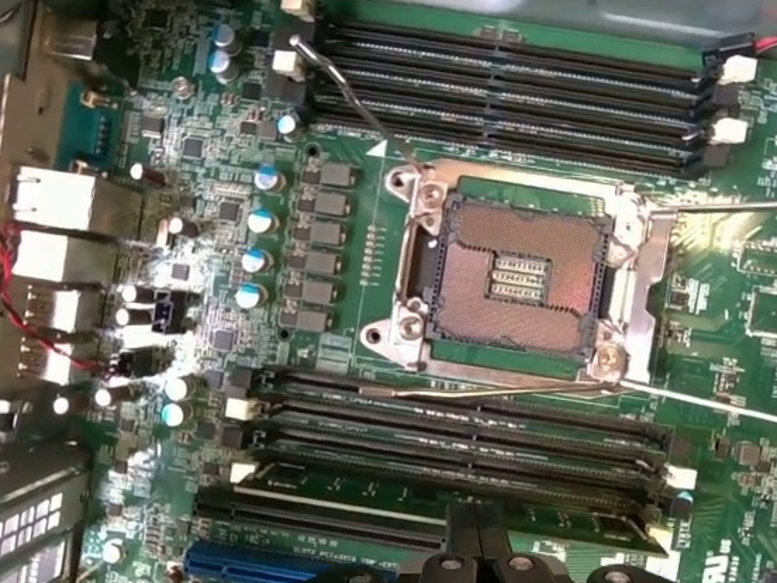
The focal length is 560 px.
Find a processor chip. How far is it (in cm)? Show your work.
Pixel: (522, 272)
Opposite edges: (440, 265), (600, 290)
Size in pixels = √((600 - 440)² + (290 - 265)²) = 162 px
Physical size ≈ 5.7 cm
Depth = focal length · physical size / size in pixels = 560 · 5.7 / 162 = 19.7 cm
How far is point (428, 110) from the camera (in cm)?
19.7
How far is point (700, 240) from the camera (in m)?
0.196
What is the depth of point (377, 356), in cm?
19.9
